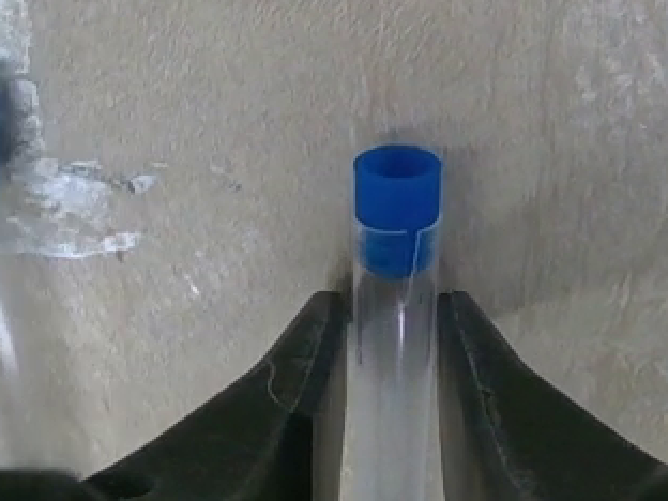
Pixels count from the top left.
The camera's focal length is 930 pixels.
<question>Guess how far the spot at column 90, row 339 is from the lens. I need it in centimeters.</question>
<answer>16 cm</answer>
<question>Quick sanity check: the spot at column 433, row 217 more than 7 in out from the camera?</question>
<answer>no</answer>
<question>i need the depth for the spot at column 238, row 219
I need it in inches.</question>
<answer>6 in</answer>
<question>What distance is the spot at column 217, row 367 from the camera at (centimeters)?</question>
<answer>16 cm</answer>
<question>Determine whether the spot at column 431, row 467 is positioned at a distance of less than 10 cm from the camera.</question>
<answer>no</answer>
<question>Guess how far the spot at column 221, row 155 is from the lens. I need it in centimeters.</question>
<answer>14 cm</answer>
